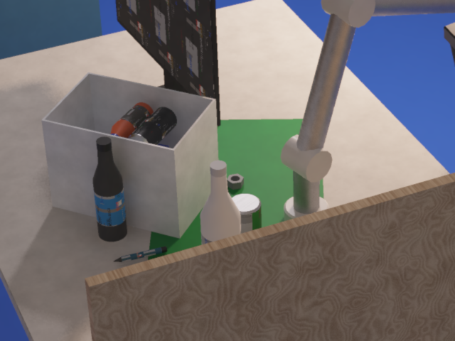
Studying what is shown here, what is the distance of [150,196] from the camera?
9.373 ft

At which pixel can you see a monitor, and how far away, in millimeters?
(178, 42), 3069 millimeters

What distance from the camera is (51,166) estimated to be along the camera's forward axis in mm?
2927

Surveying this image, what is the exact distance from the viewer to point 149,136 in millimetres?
2852

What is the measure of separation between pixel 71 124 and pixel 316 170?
21.49 inches

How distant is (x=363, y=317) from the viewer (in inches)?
86.49

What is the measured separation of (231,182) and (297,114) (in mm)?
324

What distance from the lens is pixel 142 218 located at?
9.518 feet

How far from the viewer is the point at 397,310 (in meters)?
2.22

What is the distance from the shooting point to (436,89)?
182.29 inches

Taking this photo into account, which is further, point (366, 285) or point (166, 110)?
point (166, 110)

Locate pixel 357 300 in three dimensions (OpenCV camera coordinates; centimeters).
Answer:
(20.0, 20.0, 217.0)

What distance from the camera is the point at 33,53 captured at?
138.54 inches

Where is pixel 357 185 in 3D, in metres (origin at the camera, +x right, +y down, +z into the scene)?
(0.279, 0.033, 3.019)

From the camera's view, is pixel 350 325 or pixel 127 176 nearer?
pixel 350 325

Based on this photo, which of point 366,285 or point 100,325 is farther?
point 366,285

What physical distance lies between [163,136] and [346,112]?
543mm

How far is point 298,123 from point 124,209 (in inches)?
21.49
